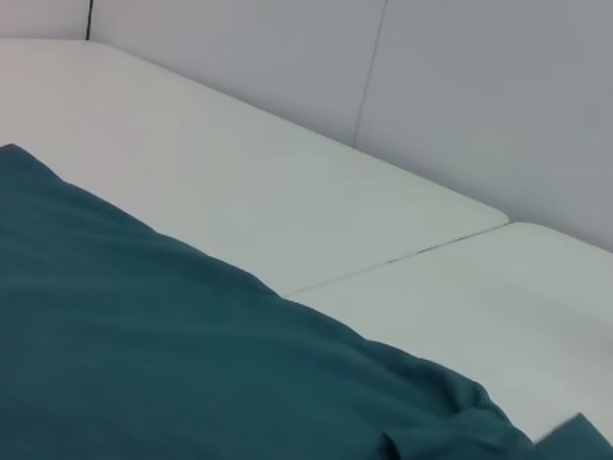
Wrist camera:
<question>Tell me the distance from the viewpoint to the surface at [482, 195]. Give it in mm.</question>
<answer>~917 mm</answer>
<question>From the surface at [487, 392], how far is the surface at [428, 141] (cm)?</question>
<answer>~48.4 cm</answer>
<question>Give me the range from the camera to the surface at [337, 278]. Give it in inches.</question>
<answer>~25.3 in</answer>
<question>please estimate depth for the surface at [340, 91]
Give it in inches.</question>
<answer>~39.2 in</answer>
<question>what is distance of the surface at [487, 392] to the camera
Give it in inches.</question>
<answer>~19.4 in</answer>
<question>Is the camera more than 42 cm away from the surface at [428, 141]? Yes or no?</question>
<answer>yes</answer>
